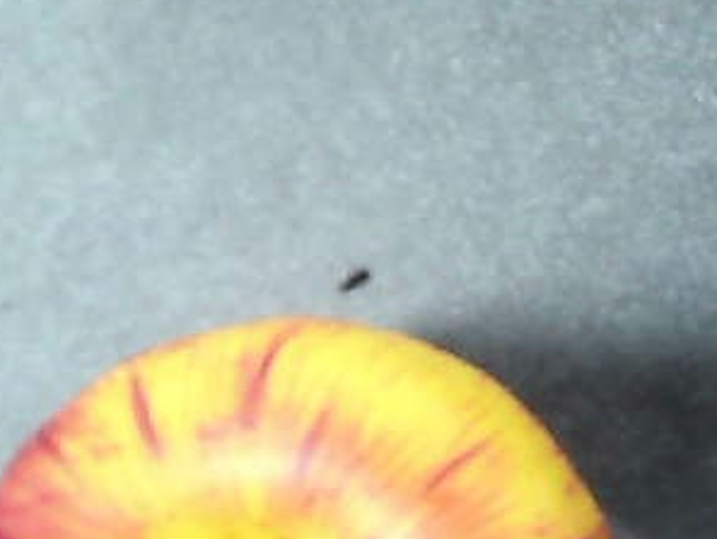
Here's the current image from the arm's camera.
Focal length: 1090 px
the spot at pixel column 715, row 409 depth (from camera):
15.1 cm
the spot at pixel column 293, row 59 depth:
16.5 cm
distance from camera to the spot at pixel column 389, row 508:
9.0 cm
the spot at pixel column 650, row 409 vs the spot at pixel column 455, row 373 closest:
the spot at pixel column 455, row 373
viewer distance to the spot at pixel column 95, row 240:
16.2 cm
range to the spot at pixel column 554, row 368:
15.4 cm
